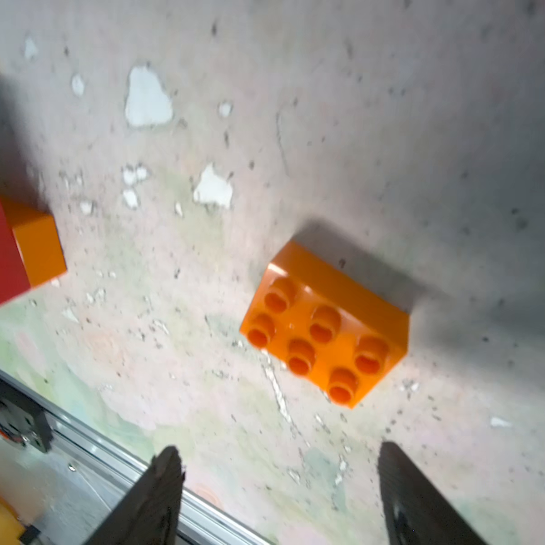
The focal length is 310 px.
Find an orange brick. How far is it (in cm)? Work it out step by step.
Location: (318, 320)
Opposite edges: (258, 286), (389, 370)
Apparent size = sqrt((389 - 258)^2 + (370 - 286)^2) = 156 px
Physical size ≈ 4.5 cm
Depth = focal length * physical size / apparent size = 310 * 4.5 / 156 = 8.9 cm
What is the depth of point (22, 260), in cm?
14.7
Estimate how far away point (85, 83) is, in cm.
11.5
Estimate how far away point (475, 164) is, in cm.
7.9
